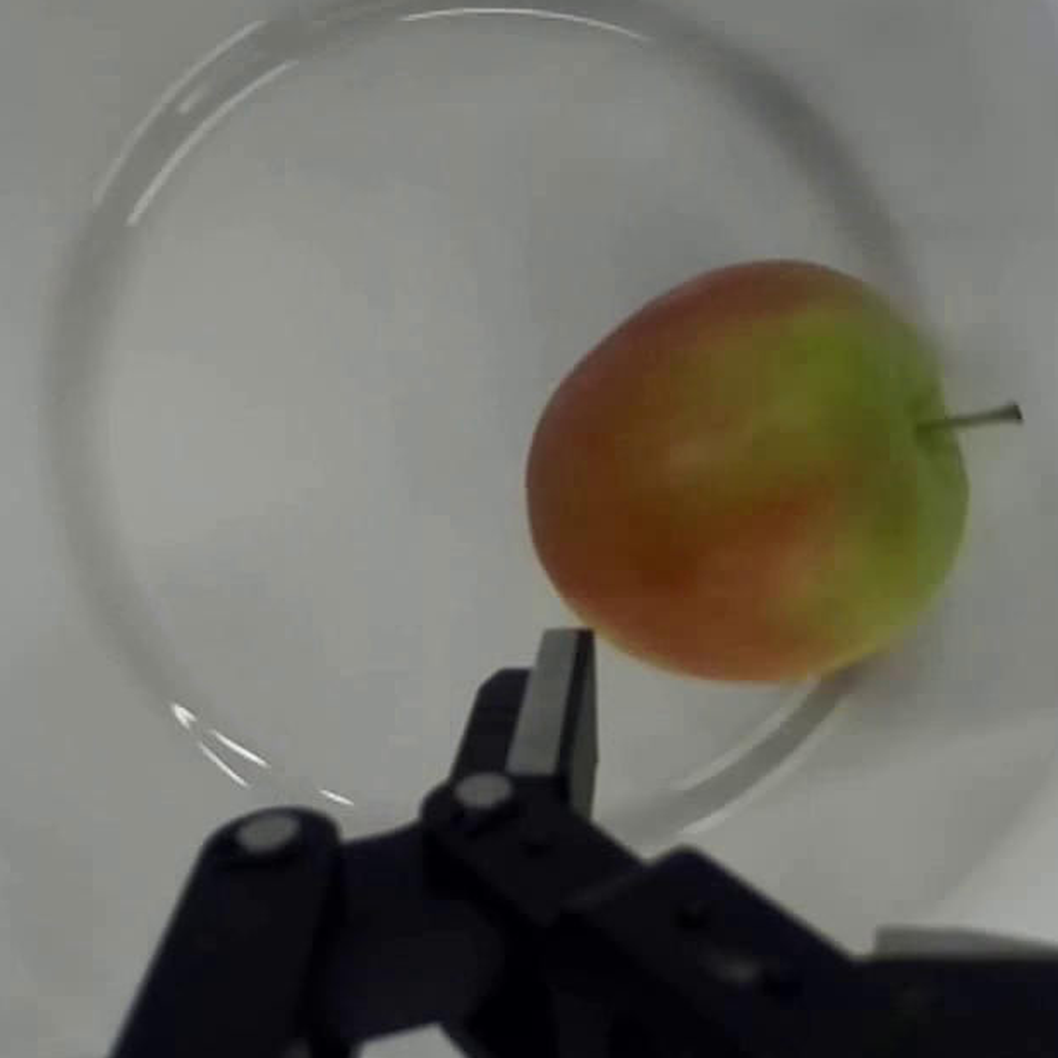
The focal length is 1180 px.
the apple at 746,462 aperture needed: 0.069m
